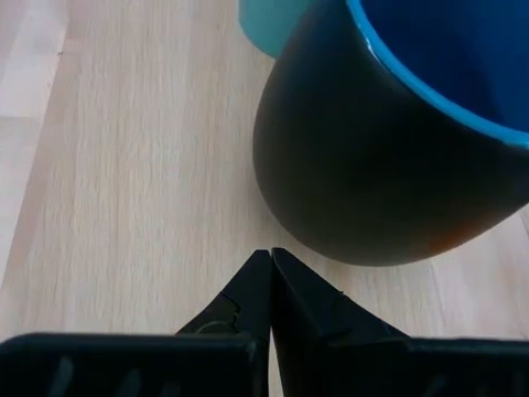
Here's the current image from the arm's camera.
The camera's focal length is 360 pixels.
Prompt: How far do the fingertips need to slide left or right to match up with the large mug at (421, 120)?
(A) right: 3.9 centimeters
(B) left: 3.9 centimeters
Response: (A) right: 3.9 centimeters

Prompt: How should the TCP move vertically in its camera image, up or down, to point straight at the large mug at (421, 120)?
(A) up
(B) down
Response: (A) up

